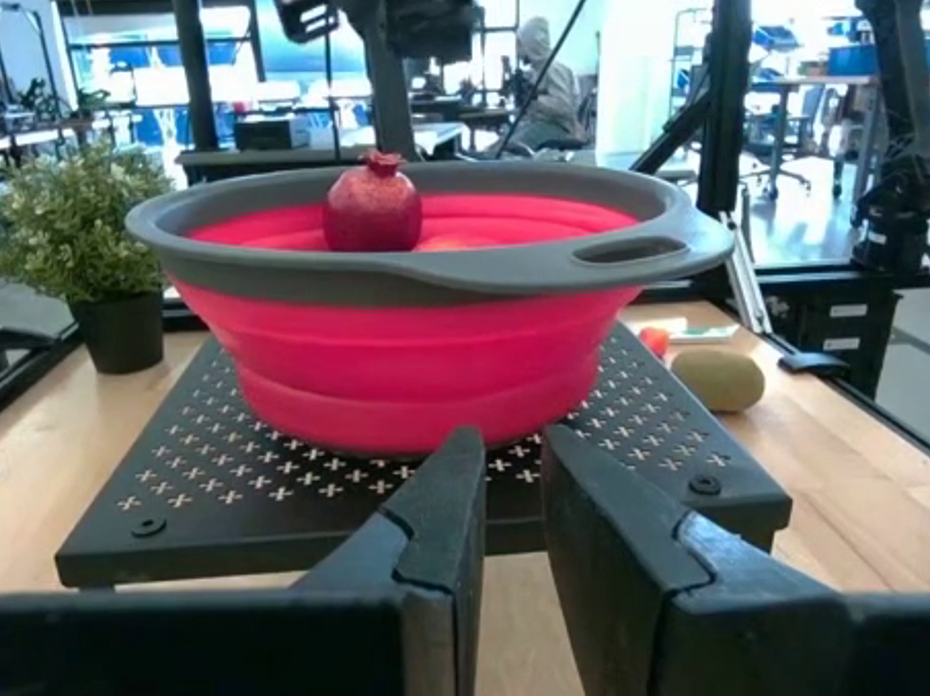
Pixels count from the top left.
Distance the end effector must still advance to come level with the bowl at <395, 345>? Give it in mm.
About 75 mm.

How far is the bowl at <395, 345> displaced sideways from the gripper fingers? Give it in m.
0.024 m left or so.

